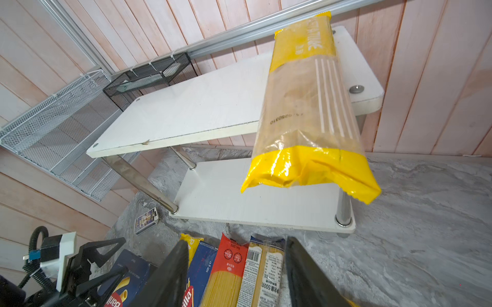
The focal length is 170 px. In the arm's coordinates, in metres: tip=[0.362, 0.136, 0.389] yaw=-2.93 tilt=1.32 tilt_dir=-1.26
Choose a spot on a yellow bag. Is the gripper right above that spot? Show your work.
Yellow bag: at (308, 149)
Where the gripper would land: below the picture
Error right in the picture ~ 0.056 m
Error up in the picture ~ 0.048 m
Picture right, in the arm's axes = (cos(yaw), sin(yaw)) = (cos(-2.93), sin(-2.93)) = (-0.978, -0.210)
Picture up, in the arm's axes = (-sin(yaw), cos(yaw)) = (0.210, -0.978)
Move = error right * picture right + error up * picture up = 0.056 * (-0.978, -0.210) + 0.048 * (0.210, -0.978) = (-0.045, -0.059) m
Goal = tip + move = (0.362, 0.136) + (-0.045, -0.059) = (0.317, 0.077) m
Distance to move = sqrt((-0.045)**2 + (-0.059)**2) = 0.074 m
Lined up (within 0.02 m)? 0.074 >= 0.02, so no
